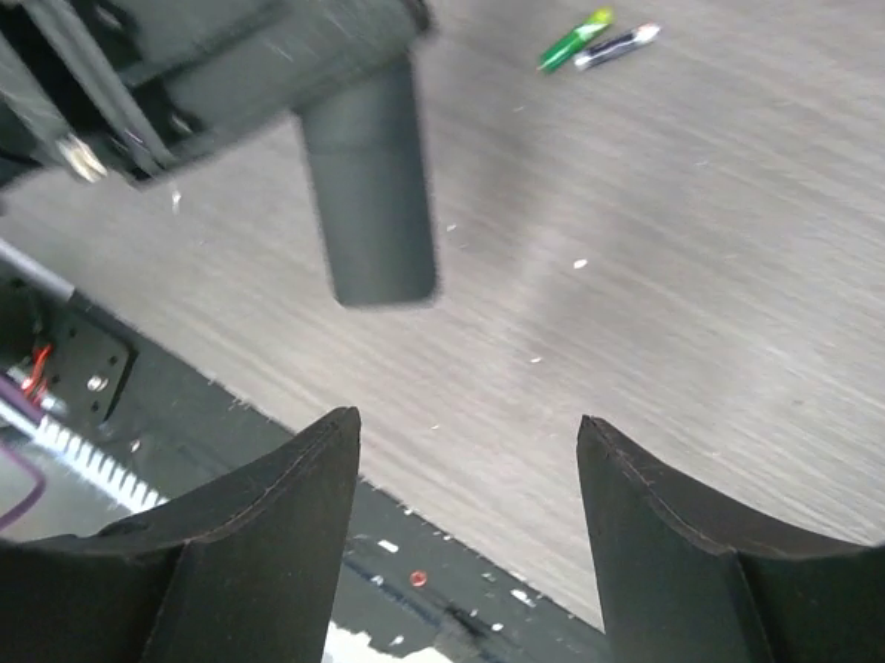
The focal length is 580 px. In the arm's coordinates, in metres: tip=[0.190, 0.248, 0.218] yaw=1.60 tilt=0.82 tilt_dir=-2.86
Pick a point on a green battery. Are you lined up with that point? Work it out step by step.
Green battery: pixel (572, 43)
Spot straight below the gripper: (562, 356)
Gap right in the picture ≈ 0.005 m
Gap up in the picture ≈ 0.171 m
Picture right, in the arm's axes = (cos(yaw), sin(yaw)) = (cos(1.60), sin(1.60)) = (-0.029, 1.000)
Picture up, in the arm's axes = (-sin(yaw), cos(yaw)) = (-1.000, -0.029)
Move = gap right · picture right + gap up · picture up = 0.005 · (-0.029, 1.000) + 0.171 · (-1.000, -0.029) = (-0.171, 0.000) m
Goal = tip + move = (0.190, 0.248) + (-0.171, 0.000) = (0.019, 0.248) m
Distance to move = √((-0.171)² + 0.000²) = 0.171 m
Lined up (within 0.02 m)? 0.171 ≥ 0.02, so no
